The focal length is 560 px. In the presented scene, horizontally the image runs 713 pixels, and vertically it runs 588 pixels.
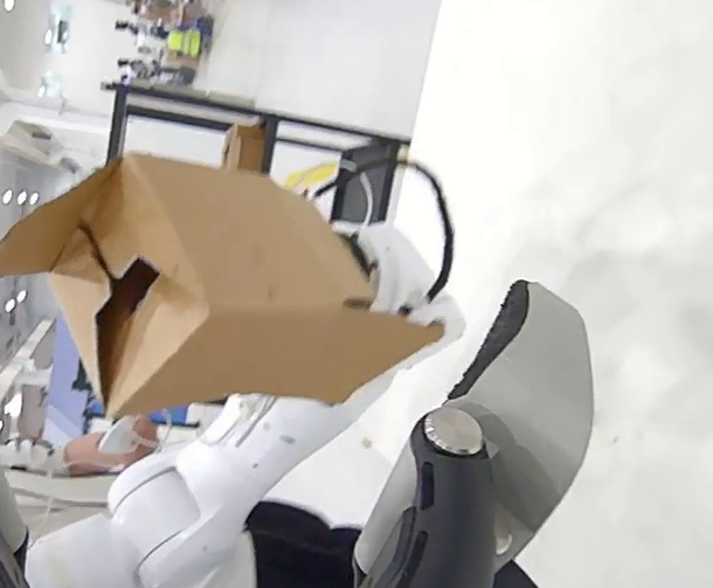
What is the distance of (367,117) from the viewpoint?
2.575 m

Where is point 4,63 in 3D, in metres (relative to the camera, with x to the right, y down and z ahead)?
(-3.556, -2.333, 4.998)

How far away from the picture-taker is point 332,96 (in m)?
3.052

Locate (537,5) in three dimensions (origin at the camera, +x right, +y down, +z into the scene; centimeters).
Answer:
(15.5, -25.6, 54.1)

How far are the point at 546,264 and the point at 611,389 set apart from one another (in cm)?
11.6

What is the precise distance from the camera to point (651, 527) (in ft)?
1.245

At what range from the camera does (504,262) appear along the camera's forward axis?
1.789 feet

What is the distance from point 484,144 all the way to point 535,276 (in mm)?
161

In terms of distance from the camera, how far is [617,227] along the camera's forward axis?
0.436 meters

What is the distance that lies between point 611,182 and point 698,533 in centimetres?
22.9

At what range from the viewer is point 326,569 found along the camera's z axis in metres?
0.984

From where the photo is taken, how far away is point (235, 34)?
4895 millimetres

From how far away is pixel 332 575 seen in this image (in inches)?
38.77

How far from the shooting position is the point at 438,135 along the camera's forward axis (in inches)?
26.72

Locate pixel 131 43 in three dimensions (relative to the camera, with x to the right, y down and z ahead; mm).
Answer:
(-2182, -2402, 5040)
